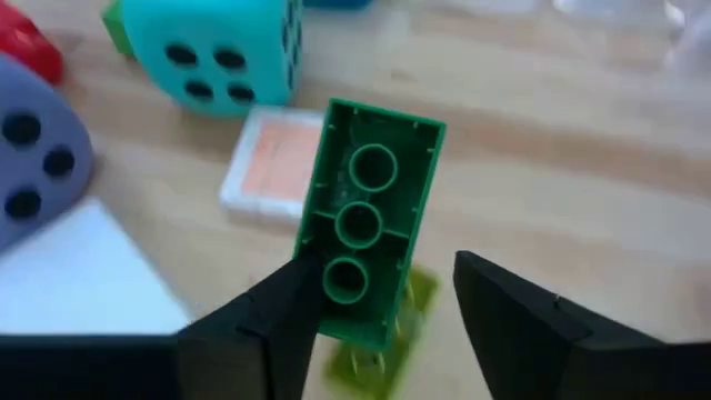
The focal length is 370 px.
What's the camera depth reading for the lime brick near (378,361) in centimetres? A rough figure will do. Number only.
15

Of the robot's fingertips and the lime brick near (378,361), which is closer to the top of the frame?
The robot's fingertips

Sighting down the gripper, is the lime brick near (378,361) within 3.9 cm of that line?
No

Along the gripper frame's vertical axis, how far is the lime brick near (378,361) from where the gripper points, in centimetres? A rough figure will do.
6 down

